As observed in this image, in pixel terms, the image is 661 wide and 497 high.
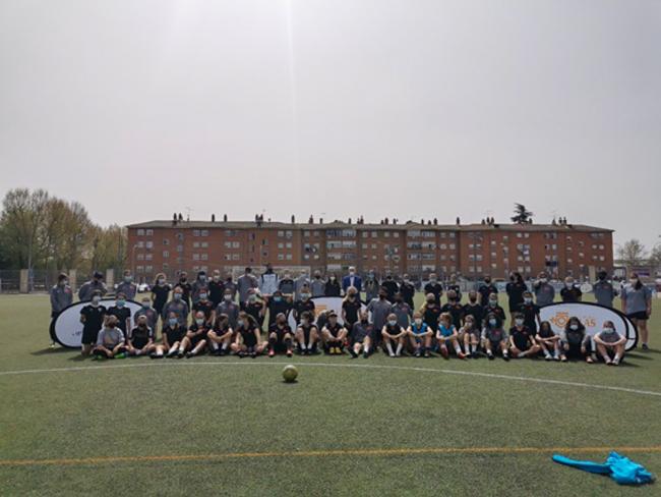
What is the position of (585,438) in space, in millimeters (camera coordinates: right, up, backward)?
(3147, -2343, -5844)

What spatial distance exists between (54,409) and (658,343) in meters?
15.8

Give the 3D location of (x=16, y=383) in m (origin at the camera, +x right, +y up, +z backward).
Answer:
(-5.94, -2.55, -8.96)

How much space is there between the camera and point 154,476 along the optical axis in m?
4.77

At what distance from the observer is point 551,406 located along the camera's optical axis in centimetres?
724

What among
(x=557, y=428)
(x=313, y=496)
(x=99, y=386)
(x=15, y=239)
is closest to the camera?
(x=313, y=496)

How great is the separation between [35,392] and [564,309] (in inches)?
510

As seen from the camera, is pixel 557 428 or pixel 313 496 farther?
pixel 557 428

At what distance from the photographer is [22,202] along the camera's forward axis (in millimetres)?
65938

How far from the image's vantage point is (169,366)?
10.5 m

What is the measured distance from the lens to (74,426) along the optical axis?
20.7 ft

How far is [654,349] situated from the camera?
1311cm

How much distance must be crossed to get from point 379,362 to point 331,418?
464cm

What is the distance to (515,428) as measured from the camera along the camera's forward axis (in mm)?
6199

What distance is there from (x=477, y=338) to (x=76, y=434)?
953 cm

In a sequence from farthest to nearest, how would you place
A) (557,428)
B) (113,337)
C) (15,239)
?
(15,239), (113,337), (557,428)

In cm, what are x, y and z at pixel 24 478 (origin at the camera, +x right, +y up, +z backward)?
(-304, -228, -470)

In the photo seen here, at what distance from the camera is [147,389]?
8305 millimetres

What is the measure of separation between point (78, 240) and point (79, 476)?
78.4 meters

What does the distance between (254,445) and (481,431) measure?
2.87m

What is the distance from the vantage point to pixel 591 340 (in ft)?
38.8

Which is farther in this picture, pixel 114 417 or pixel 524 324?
pixel 524 324

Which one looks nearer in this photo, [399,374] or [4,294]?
[399,374]
